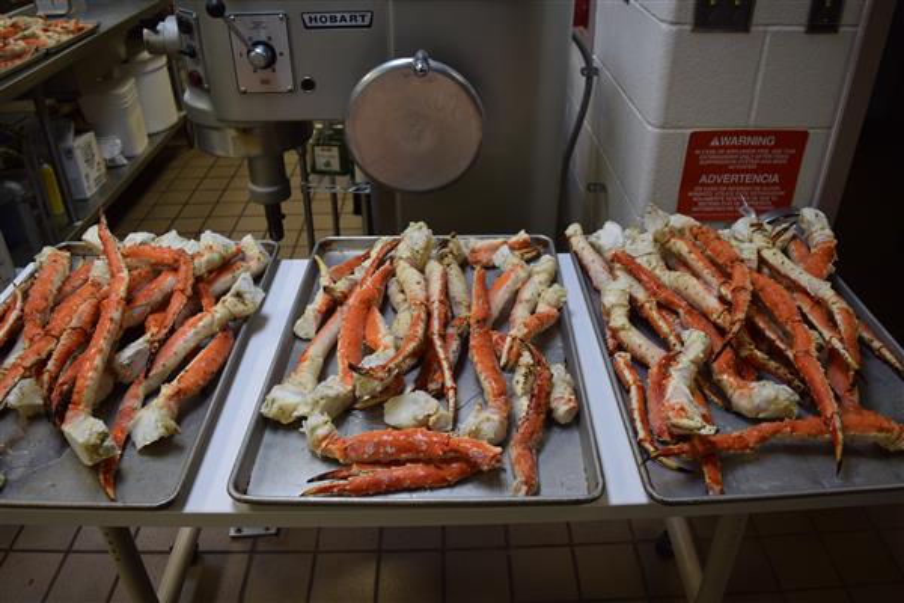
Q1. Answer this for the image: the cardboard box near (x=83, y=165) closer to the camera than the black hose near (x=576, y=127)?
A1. no

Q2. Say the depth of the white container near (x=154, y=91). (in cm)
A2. 372 cm.

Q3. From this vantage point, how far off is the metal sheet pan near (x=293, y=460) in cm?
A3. It's 149 cm away.

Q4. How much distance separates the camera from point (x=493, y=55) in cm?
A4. 185 cm, roughly.

